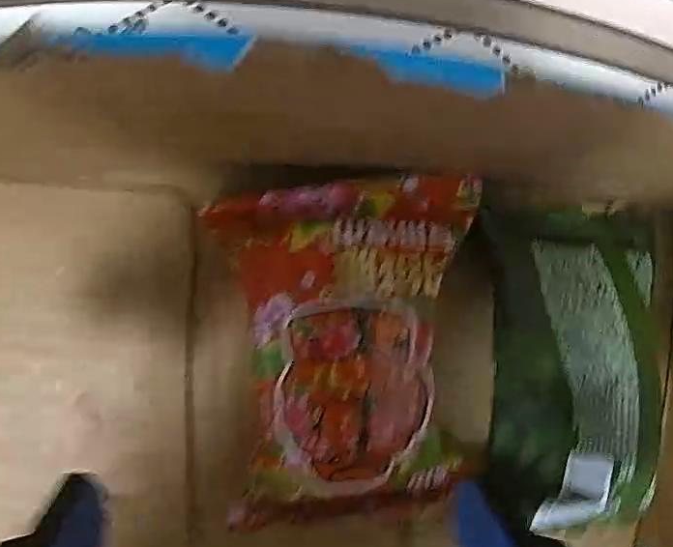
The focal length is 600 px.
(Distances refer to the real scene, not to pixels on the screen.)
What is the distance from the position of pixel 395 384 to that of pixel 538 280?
2.14 inches

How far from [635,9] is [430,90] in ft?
0.66

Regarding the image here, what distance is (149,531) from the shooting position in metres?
0.18

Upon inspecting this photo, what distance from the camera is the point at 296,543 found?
0.20 metres

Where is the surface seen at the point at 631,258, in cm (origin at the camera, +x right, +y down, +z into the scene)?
(10.5, -0.7, 19.3)

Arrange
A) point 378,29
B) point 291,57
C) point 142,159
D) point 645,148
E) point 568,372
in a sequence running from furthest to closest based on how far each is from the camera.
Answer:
point 378,29 → point 568,372 → point 142,159 → point 645,148 → point 291,57

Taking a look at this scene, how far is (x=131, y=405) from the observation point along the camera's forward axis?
182 mm

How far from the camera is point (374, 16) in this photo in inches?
7.85

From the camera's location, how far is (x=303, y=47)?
3.14 inches

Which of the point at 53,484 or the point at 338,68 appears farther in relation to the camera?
the point at 53,484

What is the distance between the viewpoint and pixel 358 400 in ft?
0.57

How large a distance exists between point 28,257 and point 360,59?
13.6 centimetres

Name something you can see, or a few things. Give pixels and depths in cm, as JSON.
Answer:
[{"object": "red snack bag", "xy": [349, 349], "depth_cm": 17.2}, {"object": "green snack bag", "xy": [581, 368], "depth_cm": 17.1}]

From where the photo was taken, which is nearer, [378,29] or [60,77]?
[60,77]

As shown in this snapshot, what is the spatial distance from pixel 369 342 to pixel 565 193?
89mm

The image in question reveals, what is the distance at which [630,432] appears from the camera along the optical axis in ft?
0.53

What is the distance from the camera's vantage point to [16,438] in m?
0.17

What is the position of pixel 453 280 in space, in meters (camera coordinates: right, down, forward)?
(0.041, 0.002, 0.203)
